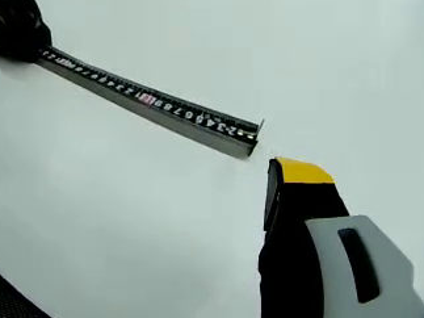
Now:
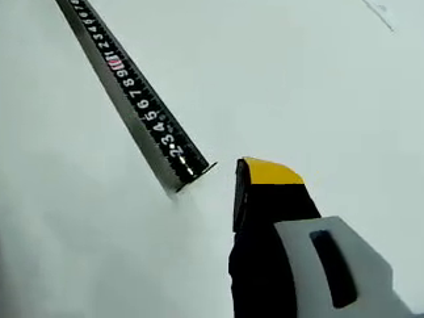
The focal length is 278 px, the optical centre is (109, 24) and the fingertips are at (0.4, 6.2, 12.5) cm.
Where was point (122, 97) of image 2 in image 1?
[169, 120]
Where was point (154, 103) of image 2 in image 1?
[195, 110]
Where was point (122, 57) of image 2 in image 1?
[149, 92]
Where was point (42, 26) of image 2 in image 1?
[59, 101]
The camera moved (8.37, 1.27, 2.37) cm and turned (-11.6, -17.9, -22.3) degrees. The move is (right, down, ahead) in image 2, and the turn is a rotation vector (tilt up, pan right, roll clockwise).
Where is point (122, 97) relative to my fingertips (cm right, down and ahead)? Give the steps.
Match in image 1: (169, 120)
Lens distortion: small
Corrected for the turn = (169, 120) rotated by (11.6, 17.9, 22.3) degrees = (227, 101)
Shift in x = 227 - 122 = 105 px
Pixels from centre = 227 - 109 = 118 px
Depth = (focal length * move right - pixels from centre * move ahead) / shift = (278 * 8.37 - 118 * 2.37) / 105 = (2326.86 - 279.66) / 105 = 2047.2 / 105 = 19.5 cm
Right of the camera: about 0.9 cm
Down from the camera: about 5.3 cm
From the fingertips = (right, down, depth) - fingertips = (0.9, 5.3, 19.5) - (0.4, 6.2, 12.5) = (0.5, -0.9, 7.0) cm
Between the fingers? no
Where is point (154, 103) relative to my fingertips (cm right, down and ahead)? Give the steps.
Match in image 1: (195, 110)
Lens distortion: small
Corrected for the turn = (195, 110) rotated by (11.6, 17.9, 22.3) degrees = (259, 105)
Shift in x = 259 - 154 = 105 px
Pixels from centre = 259 - 109 = 150 px
Depth = (focal length * move right - pixels from centre * move ahead) / shift = (278 * 8.37 - 150 * 2.37) / 105 = (2326.86 - 355.5) / 105 = 1971.36 / 105 = 18.8 cm
Right of the camera: about 3.1 cm
Down from the camera: about 5.5 cm
From the fingertips = (right, down, depth) - fingertips = (3.1, 5.5, 18.8) - (0.4, 6.2, 12.5) = (2.7, -0.7, 6.3) cm
Between the fingers? no
